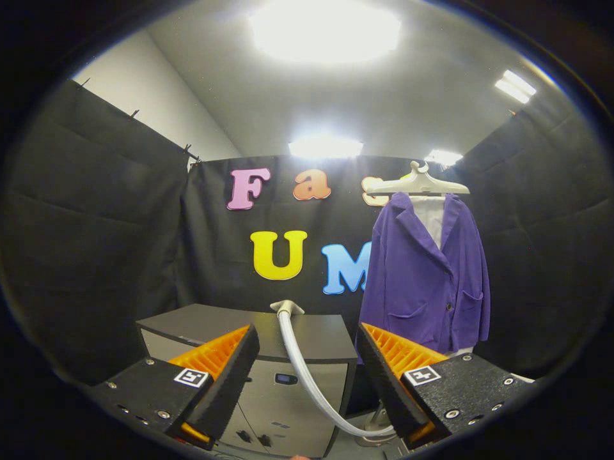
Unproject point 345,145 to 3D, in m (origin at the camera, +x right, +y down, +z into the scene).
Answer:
(0.634, -1.618, 3.214)

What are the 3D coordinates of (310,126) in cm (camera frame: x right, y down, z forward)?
(5.0, -166.7, 261.8)

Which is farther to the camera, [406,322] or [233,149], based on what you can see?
[233,149]

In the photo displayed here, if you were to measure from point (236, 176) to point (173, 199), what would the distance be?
433 mm

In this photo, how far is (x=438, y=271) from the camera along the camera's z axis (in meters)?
0.496

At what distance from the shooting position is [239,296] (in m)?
1.019

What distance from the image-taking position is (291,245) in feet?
3.743

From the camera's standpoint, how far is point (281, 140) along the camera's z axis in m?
2.930

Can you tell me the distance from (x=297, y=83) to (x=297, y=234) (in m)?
1.865

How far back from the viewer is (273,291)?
3.453ft

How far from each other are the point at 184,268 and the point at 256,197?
0.633 metres

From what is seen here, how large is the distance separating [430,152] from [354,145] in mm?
1478

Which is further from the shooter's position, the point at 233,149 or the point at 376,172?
the point at 233,149

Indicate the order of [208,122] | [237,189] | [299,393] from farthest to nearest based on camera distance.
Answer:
[208,122] > [237,189] > [299,393]

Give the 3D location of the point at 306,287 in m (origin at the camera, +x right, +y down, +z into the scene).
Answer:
(-0.002, 0.347, 1.073)

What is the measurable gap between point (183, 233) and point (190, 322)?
2.527 ft

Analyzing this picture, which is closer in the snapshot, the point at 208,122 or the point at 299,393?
the point at 299,393

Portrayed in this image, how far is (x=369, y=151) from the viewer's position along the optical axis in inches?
131.47

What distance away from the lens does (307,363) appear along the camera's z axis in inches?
12.91

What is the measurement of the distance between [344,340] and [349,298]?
2.193 ft

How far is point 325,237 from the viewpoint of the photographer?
1.169m

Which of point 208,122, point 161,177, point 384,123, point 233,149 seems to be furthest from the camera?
point 233,149

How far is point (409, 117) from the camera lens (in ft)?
7.337
